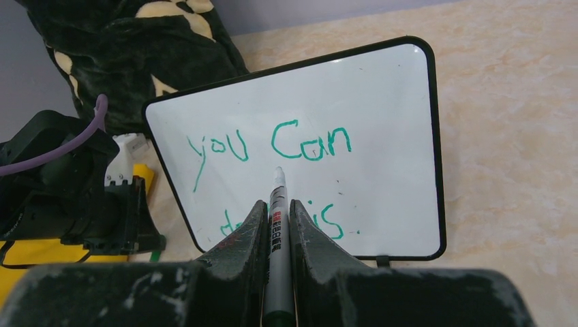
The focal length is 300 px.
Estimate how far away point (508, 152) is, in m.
0.353
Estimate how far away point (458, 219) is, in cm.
33.1
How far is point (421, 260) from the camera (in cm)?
29.4
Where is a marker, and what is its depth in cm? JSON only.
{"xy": [279, 304], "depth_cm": 7.7}
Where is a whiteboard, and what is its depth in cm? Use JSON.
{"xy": [330, 116], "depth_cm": 26.3}
